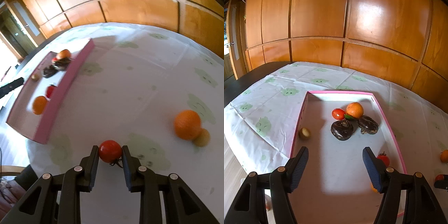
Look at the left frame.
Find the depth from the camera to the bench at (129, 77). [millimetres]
183mm
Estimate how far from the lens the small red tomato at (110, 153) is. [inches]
4.0in
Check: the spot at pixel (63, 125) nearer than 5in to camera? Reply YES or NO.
NO
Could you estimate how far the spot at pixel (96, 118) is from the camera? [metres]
0.159m
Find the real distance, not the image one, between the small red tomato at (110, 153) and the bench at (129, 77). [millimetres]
136mm
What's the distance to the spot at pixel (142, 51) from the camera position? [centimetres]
21.5cm
